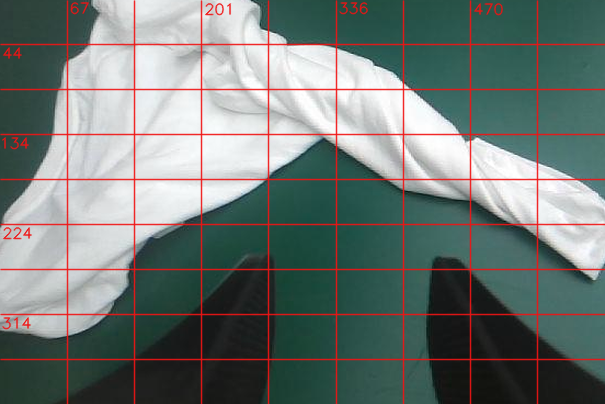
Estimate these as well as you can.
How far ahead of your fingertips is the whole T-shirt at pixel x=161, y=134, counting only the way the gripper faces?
14.5 inches.
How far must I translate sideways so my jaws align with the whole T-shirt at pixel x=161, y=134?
6.7 inches to the left.
